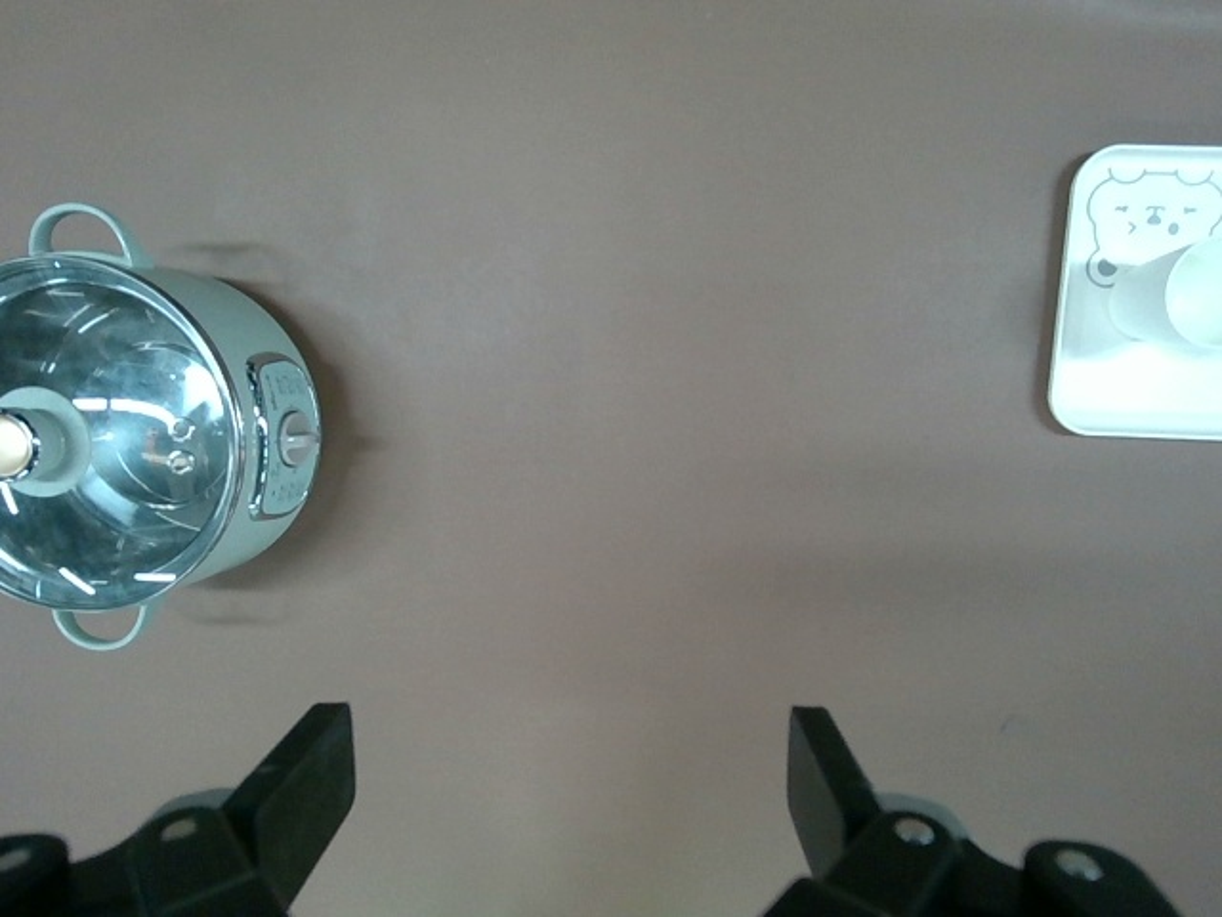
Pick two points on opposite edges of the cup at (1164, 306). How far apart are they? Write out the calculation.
True size ≈ 6.1 cm
Edges: (1164, 255), (1164, 342)
Size in the image = 342 − 255 = 87 px
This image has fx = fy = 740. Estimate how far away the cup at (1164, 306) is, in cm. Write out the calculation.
Distance from the camera = focal length × true size ÷ size in the image = 740 × 6.1 ÷ 87 = 51.9 cm
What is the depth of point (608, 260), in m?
0.592
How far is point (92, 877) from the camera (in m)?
0.104
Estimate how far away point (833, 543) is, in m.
0.612
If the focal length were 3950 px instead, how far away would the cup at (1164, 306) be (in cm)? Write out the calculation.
Distance from the camera = focal length × true size ÷ size in the image = 3950 × 6.1 ÷ 87 = 277.0 cm
